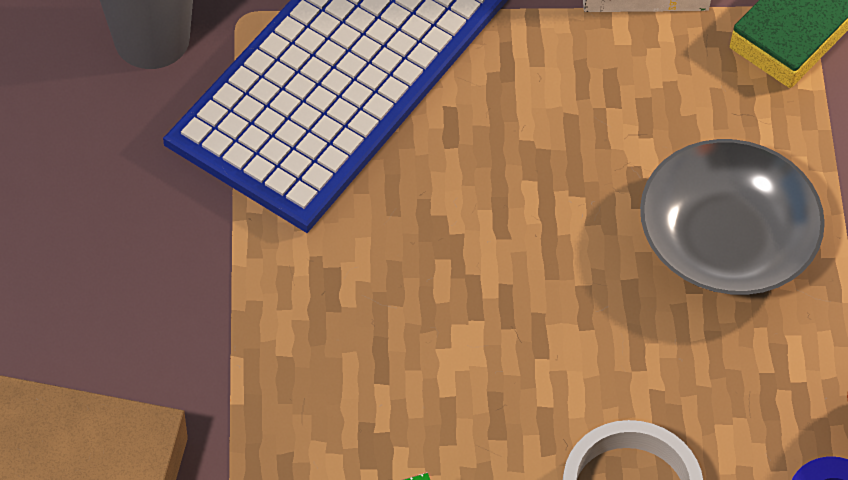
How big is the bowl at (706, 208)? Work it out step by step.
Actual size ≈ 13.1 cm
Edges: (643, 190), (820, 243)
Apparent size = sqrt((820 - 643)^2 + (243 - 190)^2) = 185 px
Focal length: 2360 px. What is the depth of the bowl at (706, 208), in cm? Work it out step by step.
Depth = focal length * actual size / apparent size = 2360 * 13.1 / 185 = 167.1 cm
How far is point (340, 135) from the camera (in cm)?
172.1
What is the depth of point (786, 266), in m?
1.677
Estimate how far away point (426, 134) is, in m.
1.745
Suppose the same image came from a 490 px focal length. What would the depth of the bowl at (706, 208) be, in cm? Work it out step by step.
Depth = focal length * actual size / apparent size = 490 * 13.1 / 185 = 34.7 cm
